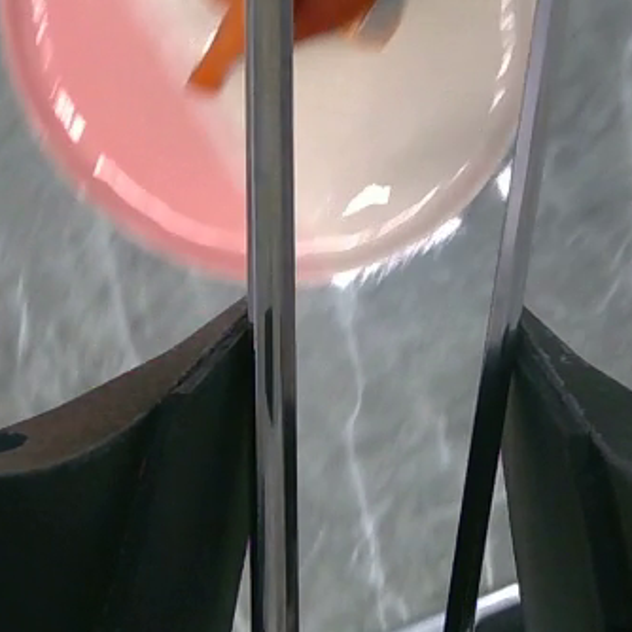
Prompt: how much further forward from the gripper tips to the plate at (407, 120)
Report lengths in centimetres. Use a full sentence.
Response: Measured along the approach axis, the fingertips are short of the plate at (407, 120) by 14.4 cm.

